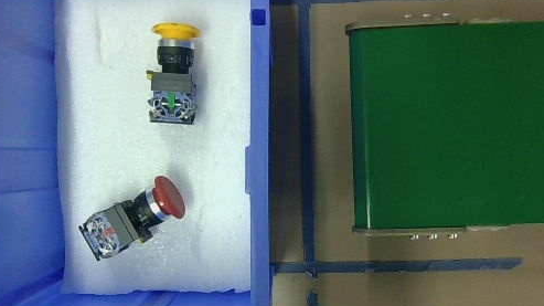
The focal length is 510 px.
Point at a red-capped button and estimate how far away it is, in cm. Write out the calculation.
Location: (168, 198)
Edges: (156, 178), (180, 217)
Span in pixels = sqrt((180 - 156)^2 + (217 - 178)^2) = 46 px
True span ≈ 3.7 cm
Distance from the camera = focal length * true span / span in pixels = 510 * 3.7 / 46 = 41.0 cm
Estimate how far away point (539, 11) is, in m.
0.44
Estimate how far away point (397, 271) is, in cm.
45.4
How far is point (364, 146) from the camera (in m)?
0.38
